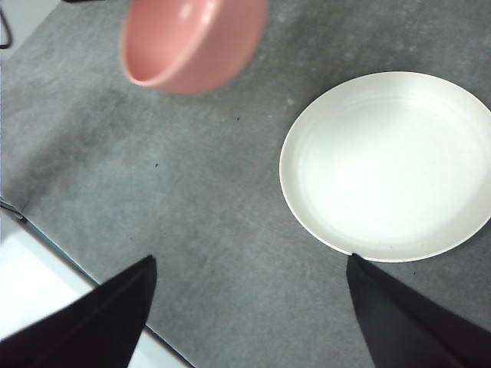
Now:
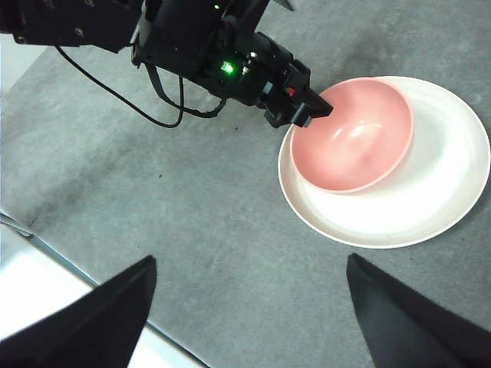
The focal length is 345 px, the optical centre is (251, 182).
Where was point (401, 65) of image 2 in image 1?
[419, 59]
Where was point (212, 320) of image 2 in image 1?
[203, 322]
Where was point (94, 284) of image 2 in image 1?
[86, 276]
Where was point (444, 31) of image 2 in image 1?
[468, 23]
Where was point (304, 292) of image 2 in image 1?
[300, 300]
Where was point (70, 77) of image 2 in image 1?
[68, 53]
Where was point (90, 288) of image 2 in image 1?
[80, 279]
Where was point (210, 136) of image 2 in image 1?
[210, 125]
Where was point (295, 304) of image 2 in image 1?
[289, 312]
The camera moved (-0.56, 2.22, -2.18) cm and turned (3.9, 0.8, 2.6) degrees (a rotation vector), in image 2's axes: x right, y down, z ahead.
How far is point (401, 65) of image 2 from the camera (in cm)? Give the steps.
Match in image 1: (419, 59)
Lens distortion: small
Without the rotation = (419, 59) rotated by (-3.9, -0.8, -2.6) degrees = (404, 78)
Disparity in y = 78 - 65 = 13 px
Pixels from centre = 78 - 182 = -104 px
Depth = (focal length * move down - pixels from centre * move ahead) / disparity = (345 * 2.22 - (-104) * (-2.18)) / 13 = (765.9 - 226.72) / 13 = 539.18 / 13 = 41.5 cm
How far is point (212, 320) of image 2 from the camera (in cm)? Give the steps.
Match in image 1: (203, 322)
Lens distortion: small
Without the rotation = (203, 322) rotated by (-3.9, -0.8, -2.6) degrees = (204, 353)
Disparity in y = 353 - 320 = 33 px
Pixels from centre = 353 - 182 = 171 px
Depth = (focal length * move down - pixels from centre * move ahead) / disparity = (345 * 2.22 - 171 * (-2.18)) / 33 = (765.9 - (-372.78)) / 33 = 1138.68 / 33 = 34.5 cm
